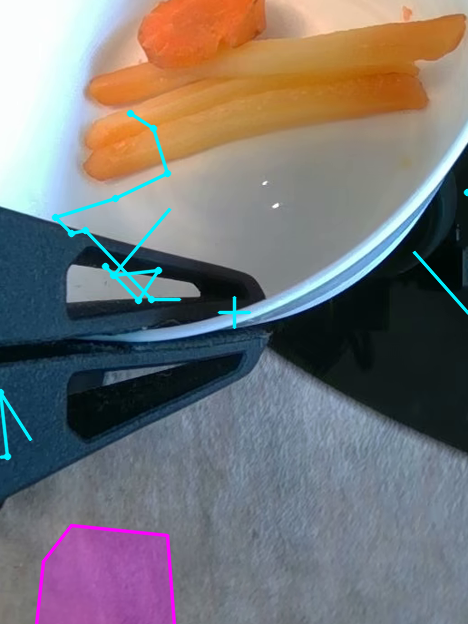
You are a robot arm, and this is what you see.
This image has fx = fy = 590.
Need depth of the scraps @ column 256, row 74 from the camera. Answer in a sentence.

It's about 0.132 metres away.

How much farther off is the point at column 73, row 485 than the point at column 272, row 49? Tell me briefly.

by 0.731 metres

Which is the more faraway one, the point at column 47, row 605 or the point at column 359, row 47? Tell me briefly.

Farther: the point at column 47, row 605

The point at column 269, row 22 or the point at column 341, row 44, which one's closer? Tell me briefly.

The point at column 341, row 44.

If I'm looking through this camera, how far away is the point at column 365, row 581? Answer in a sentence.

I'd estimate 0.732 metres.

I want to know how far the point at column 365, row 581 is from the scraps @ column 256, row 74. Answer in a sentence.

That's roughly 0.730 metres.

